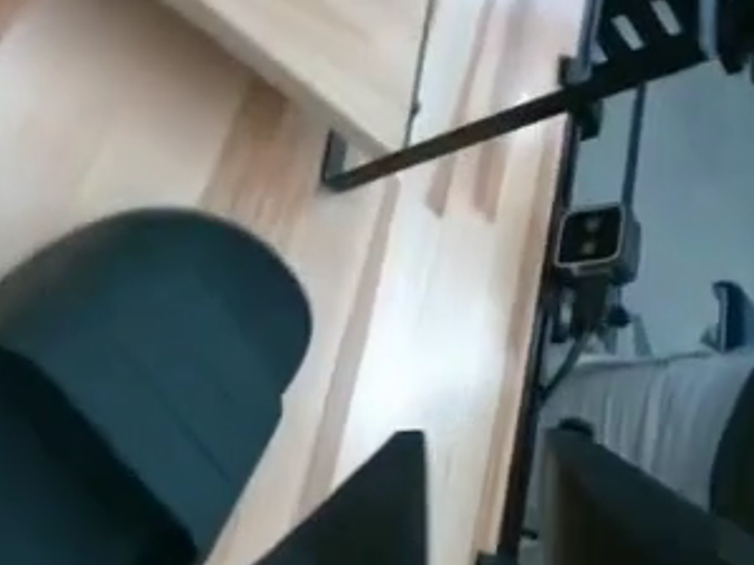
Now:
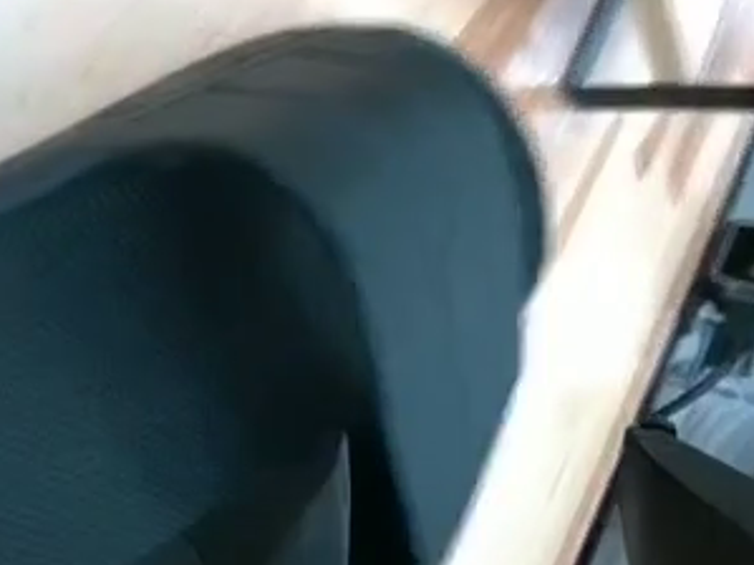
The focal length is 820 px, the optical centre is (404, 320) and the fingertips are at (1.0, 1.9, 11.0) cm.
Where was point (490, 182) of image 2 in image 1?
[200, 304]
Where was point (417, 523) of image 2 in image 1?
[192, 532]
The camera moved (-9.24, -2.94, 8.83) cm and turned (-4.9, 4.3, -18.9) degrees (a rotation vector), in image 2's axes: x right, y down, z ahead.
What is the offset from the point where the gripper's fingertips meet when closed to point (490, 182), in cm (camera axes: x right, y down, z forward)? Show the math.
Same point in image 1: (200, 304)
Lens distortion: small
With the camera's turn undone = (200, 304) rotated by (4.9, -4.3, 18.9) degrees = (161, 156)
Shift in x = 161 − 490 = -329 px
Pixels from centre = 161 − 404 = -243 px
Depth = (focal length × move right − pixels from centre × move ahead) / shift = (820 × (-9.24) − (-243) × 8.83) / (-329) = (-7576.8 − (-2145.69)) / (-329) = -5431.11 / (-329) = 16.5 cm
Right of the camera = (x − centre x) × depth / focal length = (490 − 404) × 16.5 / 820 = 1.7 cm
Down from the camera = (y − centre y) × depth / focal length = (182 − 320) × 16.5 / 820 = -2.8 cm
From the fingertips = (right, down, depth) − fingertips = (1.7, -2.8, 16.5) − (1.0, 1.9, 11.0) = (0.7, -4.7, 5.5) cm
Would the fingertips close on that exact spot? no
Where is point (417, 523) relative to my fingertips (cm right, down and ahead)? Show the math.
Same point in image 1: (192, 532)
Lens distortion: small
With the camera's turn undone = (192, 532) rotated by (4.9, -4.3, 18.9) degrees = (83, 374)
Shift in x = 83 − 417 = -334 px
Pixels from centre = 83 − 404 = -321 px
Depth = (focal length × move right − pixels from centre × move ahead) / shift = (820 × (-9.24) − (-321) × 8.83) / (-334) = (-7576.8 − (-2834.43)) / (-334) = -4742.37 / (-334) = 14.2 cm
Right of the camera = (x − centre x) × depth / focal length = (417 − 404) × 14.2 / 820 = 0.2 cm
Down from the camera = (y − centre y) × depth / focal length = (523 − 320) × 14.2 / 820 = 3.5 cm
From the fingertips = (right, down, depth) − fingertips = (0.2, 3.5, 14.2) − (1.0, 1.9, 11.0) = (-0.8, 1.6, 3.2) cm
Would the fingertips close on that exact spot? no
